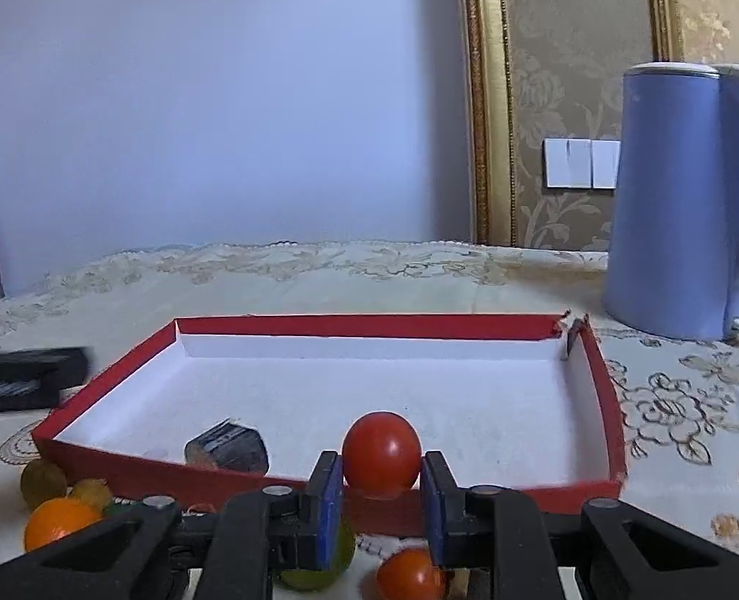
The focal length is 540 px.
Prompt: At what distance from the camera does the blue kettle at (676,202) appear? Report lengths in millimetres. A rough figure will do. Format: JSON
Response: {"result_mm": 388}

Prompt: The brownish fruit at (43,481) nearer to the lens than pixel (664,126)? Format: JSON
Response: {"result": true}

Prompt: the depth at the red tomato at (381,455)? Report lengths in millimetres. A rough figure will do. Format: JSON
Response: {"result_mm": 138}

